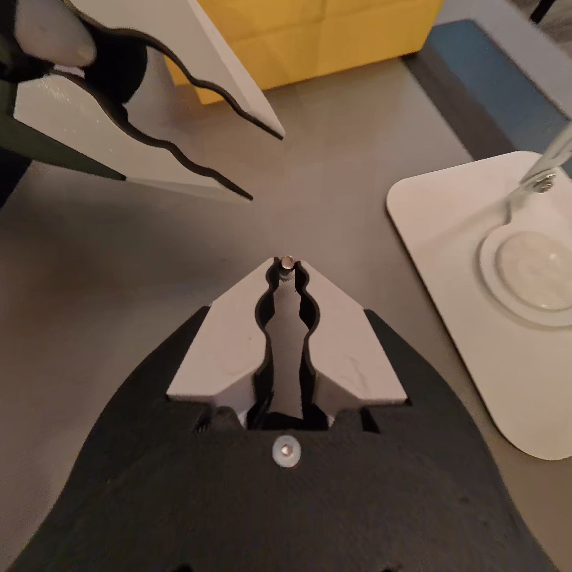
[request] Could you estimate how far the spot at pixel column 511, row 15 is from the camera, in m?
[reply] The spot at pixel column 511, row 15 sits about 0.31 m away.
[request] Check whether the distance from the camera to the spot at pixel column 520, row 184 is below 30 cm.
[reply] yes
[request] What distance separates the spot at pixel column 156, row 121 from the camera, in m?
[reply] Estimated at 0.26 m.
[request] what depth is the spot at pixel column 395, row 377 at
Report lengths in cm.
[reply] About 7 cm from the camera.
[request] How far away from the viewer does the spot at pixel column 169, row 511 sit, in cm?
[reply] 4 cm.
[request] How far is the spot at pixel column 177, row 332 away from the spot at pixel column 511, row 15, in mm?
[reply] approx 538 mm
